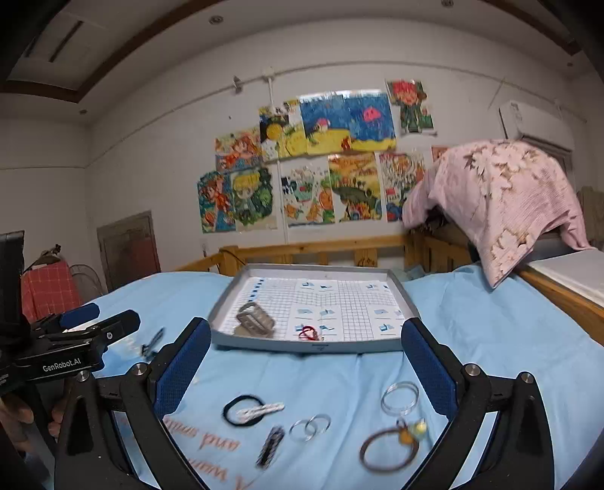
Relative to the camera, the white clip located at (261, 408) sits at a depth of 0.23 m.
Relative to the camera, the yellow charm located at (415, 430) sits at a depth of 0.16 m.
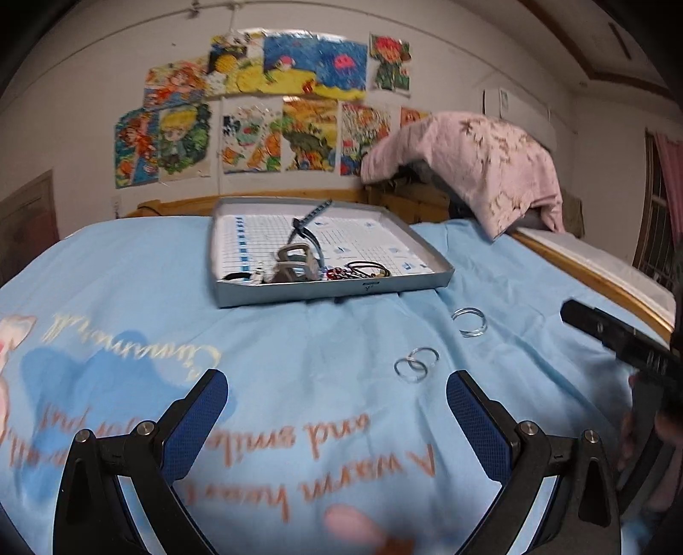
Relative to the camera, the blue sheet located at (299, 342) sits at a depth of 0.25 m.
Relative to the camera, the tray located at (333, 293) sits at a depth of 0.31 m.
